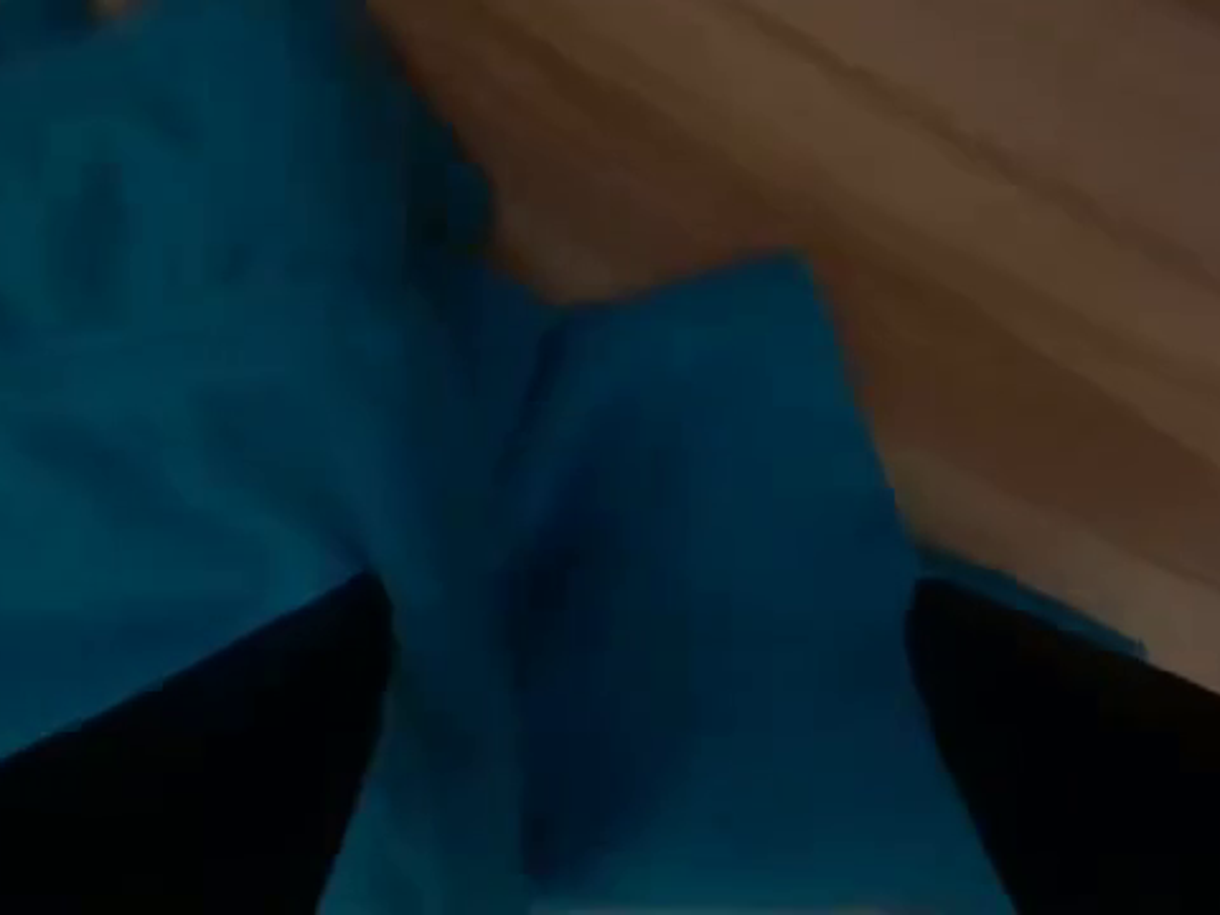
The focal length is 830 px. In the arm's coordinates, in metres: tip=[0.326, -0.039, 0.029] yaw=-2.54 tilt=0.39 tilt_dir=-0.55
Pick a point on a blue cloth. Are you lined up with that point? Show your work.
Blue cloth: pixel (644, 585)
Where the gripper would land: (669, 565)
Error right in the picture ≈ -0.004 m
Error up in the picture ≈ -0.003 m
Picture right, in the arm's axes = (cos(yaw), sin(yaw)) = (cos(-2.54), sin(-2.54)) = (-0.824, -0.566)
Picture up, in the arm's axes = (-sin(yaw), cos(yaw)) = (0.566, -0.824)
Move = error right × picture right + error up × picture up = -0.004 × (-0.824, -0.566) + (-0.003) × (0.566, -0.824) = (0.002, 0.005) m
Goal = tip + move = (0.326, -0.039) + (0.002, 0.005) = (0.328, -0.034) m
Distance to move = √(0.002² + 0.005²) = 0.005 m
Lined up (within 0.02 m)? 0.005 < 0.02, so yes
